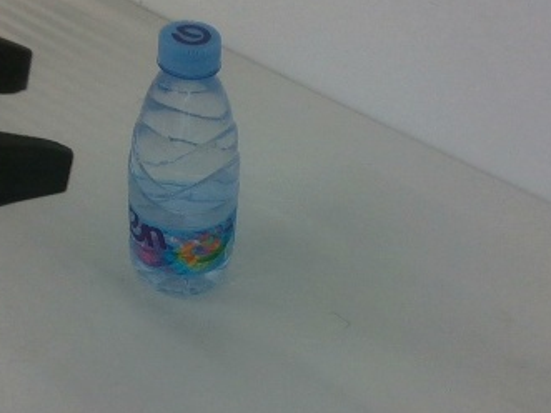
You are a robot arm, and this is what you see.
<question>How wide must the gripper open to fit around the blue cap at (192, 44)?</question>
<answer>3.1 centimetres</answer>
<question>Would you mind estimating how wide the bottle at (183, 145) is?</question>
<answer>6.1 centimetres</answer>
